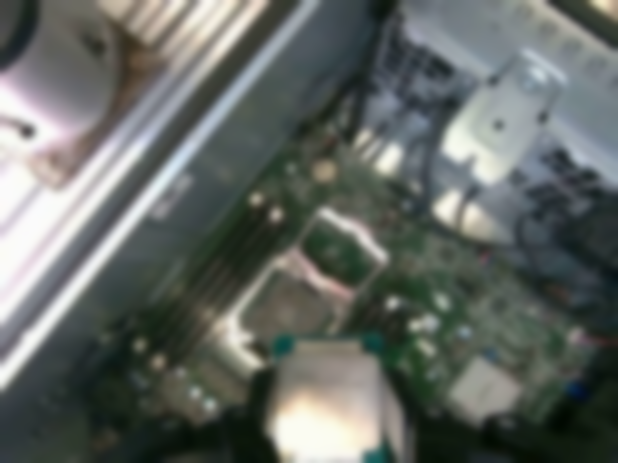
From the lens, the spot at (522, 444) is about 0.098 metres away.
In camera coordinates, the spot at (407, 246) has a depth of 0.317 metres.
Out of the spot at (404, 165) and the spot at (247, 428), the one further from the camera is the spot at (404, 165).
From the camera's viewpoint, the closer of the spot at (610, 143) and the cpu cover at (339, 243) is the spot at (610, 143).
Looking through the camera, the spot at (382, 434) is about 0.153 metres away.
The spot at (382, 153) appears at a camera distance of 0.337 metres.
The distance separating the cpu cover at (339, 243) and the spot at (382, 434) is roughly 0.181 metres.
